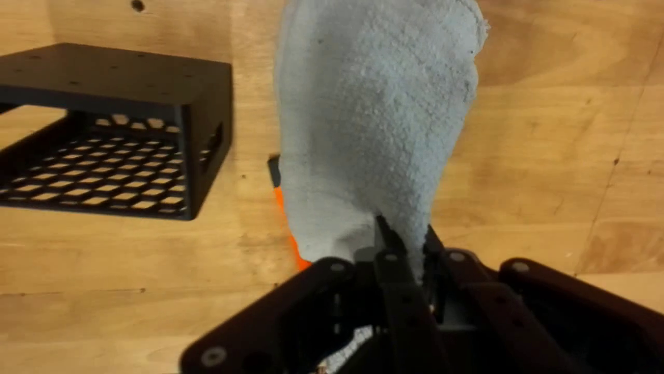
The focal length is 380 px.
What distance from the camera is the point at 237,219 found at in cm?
40.4

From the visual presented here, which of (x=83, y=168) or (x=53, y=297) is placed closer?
(x=83, y=168)

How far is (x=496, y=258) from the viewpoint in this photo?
44.6 cm

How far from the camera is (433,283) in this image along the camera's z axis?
136 mm

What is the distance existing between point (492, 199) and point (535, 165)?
53mm

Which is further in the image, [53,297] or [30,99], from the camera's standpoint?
[53,297]

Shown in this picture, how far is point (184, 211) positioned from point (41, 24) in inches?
8.39

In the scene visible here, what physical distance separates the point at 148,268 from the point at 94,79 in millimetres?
257

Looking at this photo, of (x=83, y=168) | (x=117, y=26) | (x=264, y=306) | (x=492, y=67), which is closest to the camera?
(x=264, y=306)

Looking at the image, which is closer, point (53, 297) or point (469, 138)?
point (469, 138)

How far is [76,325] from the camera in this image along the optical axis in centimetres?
46.3

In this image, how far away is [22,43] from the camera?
1.032 ft

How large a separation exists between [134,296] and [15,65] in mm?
290

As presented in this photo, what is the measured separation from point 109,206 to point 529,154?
1.224 feet

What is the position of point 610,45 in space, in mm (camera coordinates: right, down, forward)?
(246, -127, 338)

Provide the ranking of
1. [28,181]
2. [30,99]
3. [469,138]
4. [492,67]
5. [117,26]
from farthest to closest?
[469,138] → [492,67] → [117,26] → [28,181] → [30,99]

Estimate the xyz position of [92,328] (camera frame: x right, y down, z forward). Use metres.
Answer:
(-0.296, 0.170, 0.466)

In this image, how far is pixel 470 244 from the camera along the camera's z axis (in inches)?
17.12

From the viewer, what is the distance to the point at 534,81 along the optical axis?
350 millimetres

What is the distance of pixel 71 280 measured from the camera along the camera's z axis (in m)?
0.431

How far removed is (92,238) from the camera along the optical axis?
0.406m

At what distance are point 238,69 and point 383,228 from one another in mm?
239

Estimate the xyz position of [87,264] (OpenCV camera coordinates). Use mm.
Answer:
(-272, 83, 422)
